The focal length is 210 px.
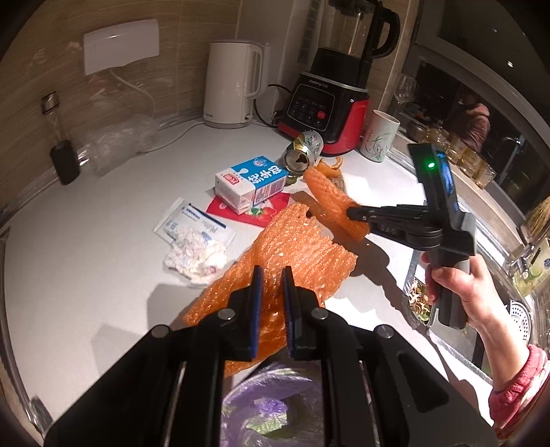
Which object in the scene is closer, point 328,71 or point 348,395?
point 348,395

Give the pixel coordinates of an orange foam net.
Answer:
(299,248)

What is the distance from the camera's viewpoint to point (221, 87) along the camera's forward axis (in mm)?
458

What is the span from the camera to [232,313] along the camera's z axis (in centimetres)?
7.8

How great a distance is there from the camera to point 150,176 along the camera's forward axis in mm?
362

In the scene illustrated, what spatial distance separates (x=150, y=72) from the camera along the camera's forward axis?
0.368 m

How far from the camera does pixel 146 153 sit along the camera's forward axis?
1.366 ft

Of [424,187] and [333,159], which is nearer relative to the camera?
[424,187]

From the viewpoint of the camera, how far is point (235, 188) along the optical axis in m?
0.300

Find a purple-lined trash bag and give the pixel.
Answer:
(275, 406)

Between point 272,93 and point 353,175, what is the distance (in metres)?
0.333

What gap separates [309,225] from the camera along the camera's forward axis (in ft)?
0.515

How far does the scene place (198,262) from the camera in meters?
0.229

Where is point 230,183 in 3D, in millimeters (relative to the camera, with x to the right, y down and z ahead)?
(-60, -59, 305)

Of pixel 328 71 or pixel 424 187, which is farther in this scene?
pixel 328 71

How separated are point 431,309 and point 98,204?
604 mm

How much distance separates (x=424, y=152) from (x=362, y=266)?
194 mm

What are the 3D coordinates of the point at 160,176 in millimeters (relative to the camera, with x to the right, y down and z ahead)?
(-216, -92, 365)

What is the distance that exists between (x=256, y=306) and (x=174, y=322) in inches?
6.75
